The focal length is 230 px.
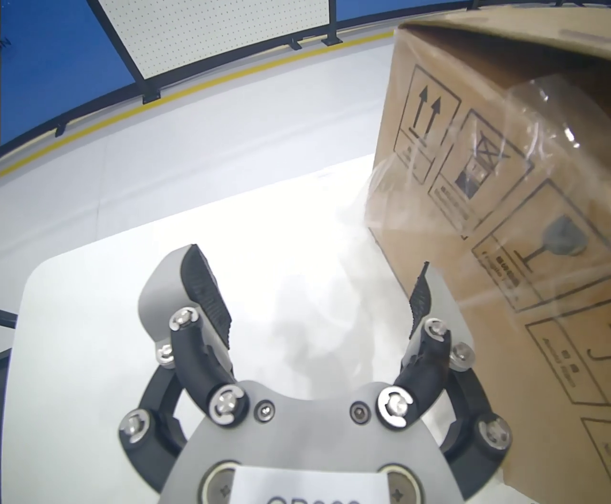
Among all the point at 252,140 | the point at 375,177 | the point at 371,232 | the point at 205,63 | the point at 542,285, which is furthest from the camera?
the point at 205,63

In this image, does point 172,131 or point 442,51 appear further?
point 172,131

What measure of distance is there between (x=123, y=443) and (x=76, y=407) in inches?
8.57

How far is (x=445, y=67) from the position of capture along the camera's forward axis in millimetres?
86

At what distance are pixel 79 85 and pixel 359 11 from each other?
6.868ft

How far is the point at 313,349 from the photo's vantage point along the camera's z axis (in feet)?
0.627

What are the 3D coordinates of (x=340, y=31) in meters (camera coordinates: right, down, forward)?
(0.233, -1.800, 1.763)

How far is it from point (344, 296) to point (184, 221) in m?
0.205

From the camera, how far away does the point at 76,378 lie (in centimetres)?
19.8

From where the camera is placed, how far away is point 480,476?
5.4cm

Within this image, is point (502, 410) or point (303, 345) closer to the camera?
point (502, 410)

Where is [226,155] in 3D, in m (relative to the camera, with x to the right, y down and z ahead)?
(-0.469, -0.533, 1.243)

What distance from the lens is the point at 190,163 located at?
4.069 ft

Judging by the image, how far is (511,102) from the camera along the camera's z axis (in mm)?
70

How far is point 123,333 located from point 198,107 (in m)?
1.751

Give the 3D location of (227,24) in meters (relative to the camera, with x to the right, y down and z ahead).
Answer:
(-0.579, -1.569, 1.464)

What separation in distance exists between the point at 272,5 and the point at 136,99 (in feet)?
3.890

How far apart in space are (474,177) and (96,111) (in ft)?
7.872

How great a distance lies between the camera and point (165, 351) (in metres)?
0.077

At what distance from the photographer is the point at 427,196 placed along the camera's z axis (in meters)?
0.125

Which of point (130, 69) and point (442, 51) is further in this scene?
point (130, 69)

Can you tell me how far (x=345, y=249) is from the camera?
0.230 m

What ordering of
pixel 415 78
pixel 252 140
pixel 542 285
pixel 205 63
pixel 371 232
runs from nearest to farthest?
pixel 542 285
pixel 415 78
pixel 371 232
pixel 252 140
pixel 205 63
